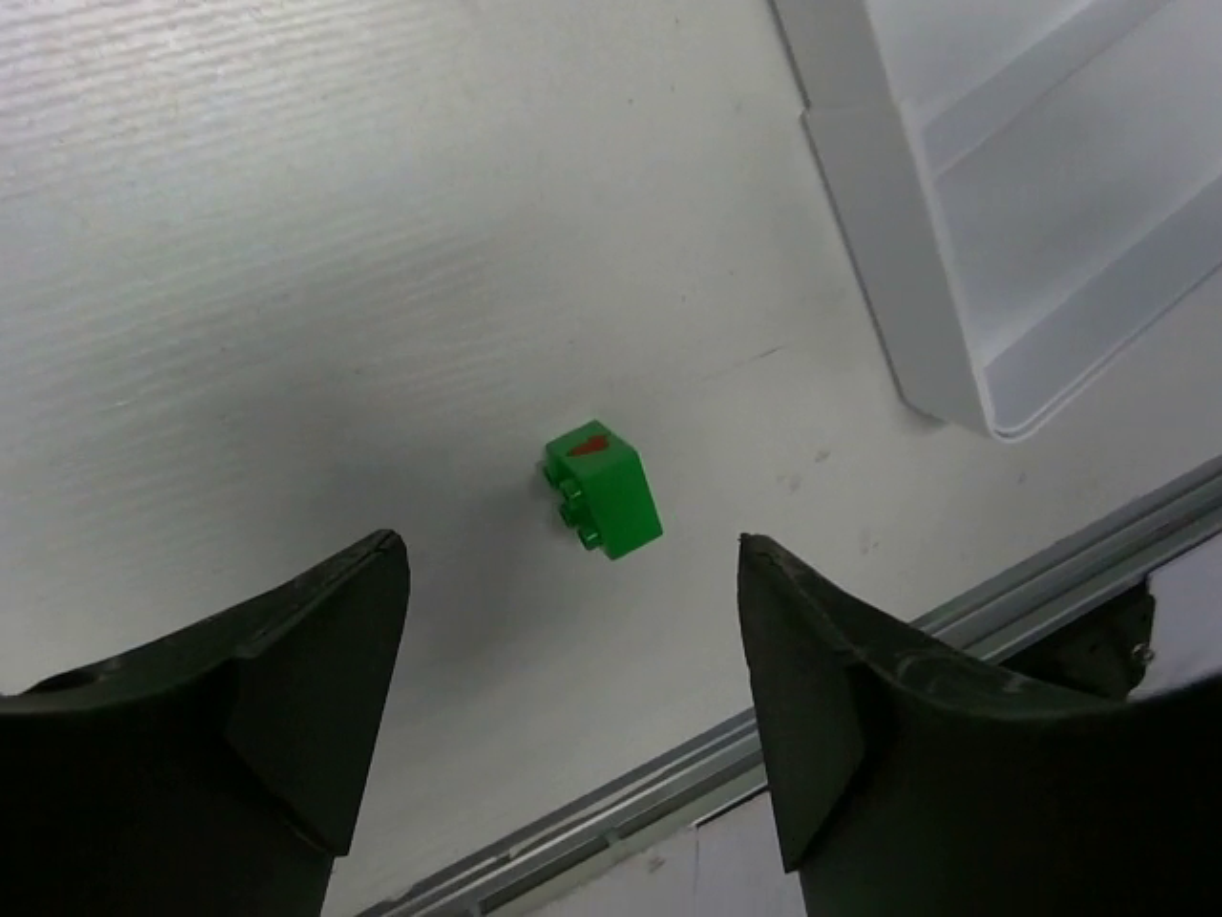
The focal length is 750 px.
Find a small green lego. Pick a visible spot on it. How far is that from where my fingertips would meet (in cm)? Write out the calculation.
Where the fingertips would meet: at (569, 550), depth ≈ 14.9 cm
Small green lego: at (592, 467), depth ≈ 22.2 cm
Ahead = object depth - fingertip depth = 22.2 - 14.9 = 7.3 cm
Right of the fingertips ≈ 0.4 cm
Down from the fingertips ≈ -1.6 cm
Distance = √(ahead² + right² + down²) = √(7.3² + 0.4² + (-1.6)²) = 7.5 cm
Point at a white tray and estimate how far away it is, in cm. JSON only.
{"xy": [1020, 151], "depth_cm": 27.2}
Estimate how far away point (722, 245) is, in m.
0.243
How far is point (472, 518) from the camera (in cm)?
24.2
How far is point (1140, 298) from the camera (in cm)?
28.9
